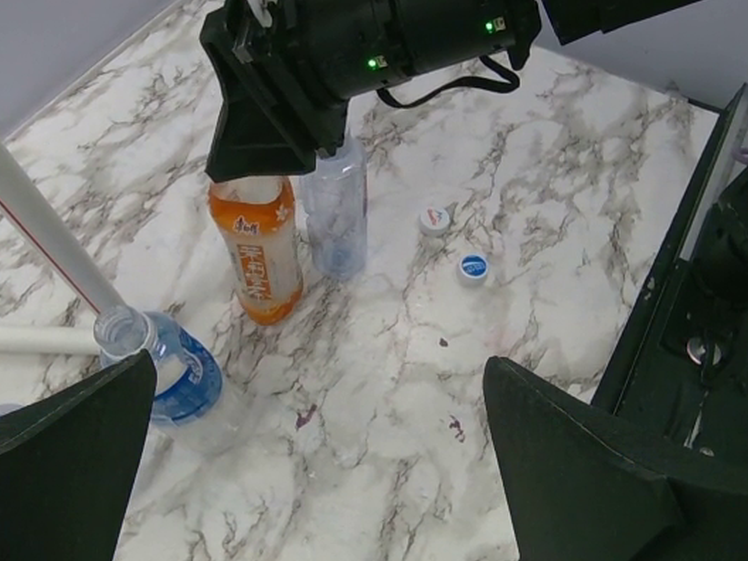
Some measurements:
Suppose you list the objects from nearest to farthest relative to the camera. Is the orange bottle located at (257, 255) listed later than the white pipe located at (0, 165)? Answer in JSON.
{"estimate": "yes"}
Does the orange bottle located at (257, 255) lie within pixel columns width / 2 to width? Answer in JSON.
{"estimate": "no"}
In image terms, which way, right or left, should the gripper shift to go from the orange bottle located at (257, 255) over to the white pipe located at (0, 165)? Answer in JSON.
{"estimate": "left"}
